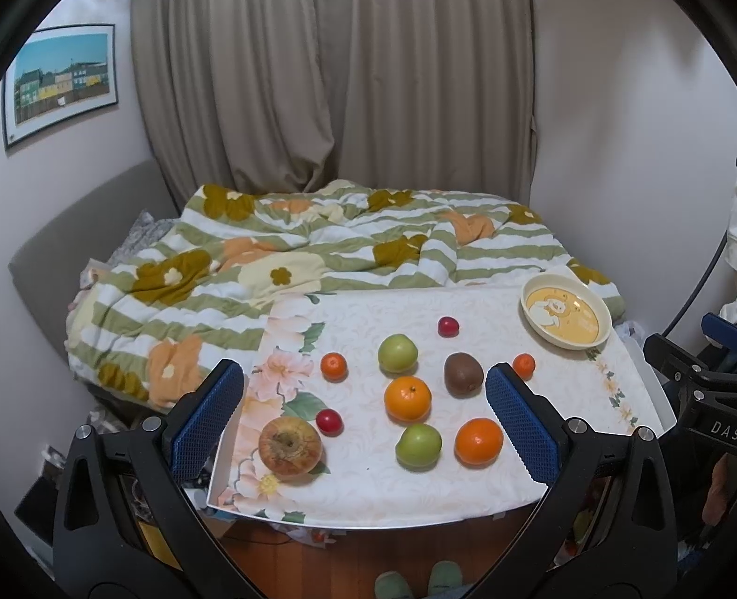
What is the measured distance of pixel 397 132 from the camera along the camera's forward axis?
1.309 metres

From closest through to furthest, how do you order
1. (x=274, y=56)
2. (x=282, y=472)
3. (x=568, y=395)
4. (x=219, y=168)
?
(x=282, y=472) < (x=568, y=395) < (x=274, y=56) < (x=219, y=168)

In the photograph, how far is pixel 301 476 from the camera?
28.9 cm

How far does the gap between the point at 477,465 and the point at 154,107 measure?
189.8cm

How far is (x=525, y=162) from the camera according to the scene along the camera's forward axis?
4.176 feet

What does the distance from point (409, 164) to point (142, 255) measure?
1386mm

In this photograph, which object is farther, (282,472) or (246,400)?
(246,400)

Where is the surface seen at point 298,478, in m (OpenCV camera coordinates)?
(-0.081, 0.214, 0.287)

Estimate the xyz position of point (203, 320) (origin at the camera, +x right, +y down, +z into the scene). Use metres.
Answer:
(-0.482, 0.067, 0.746)

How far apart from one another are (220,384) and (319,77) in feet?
4.630

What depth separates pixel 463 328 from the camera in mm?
462

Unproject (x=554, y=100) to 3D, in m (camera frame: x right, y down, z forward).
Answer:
(0.902, -0.932, 0.912)

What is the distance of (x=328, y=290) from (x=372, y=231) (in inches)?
14.05

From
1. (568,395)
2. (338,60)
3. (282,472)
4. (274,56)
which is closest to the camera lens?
(282,472)

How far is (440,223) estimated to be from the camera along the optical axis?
102.1cm

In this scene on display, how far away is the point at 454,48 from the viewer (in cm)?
96.6

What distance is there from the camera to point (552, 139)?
1.036 meters

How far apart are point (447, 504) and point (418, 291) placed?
379 millimetres

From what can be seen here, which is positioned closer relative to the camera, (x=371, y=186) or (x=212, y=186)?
(x=212, y=186)

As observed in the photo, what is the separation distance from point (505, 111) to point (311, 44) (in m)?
1.052

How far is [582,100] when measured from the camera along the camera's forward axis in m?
0.730

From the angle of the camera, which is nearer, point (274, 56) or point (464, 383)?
point (464, 383)

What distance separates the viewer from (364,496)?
0.271 metres
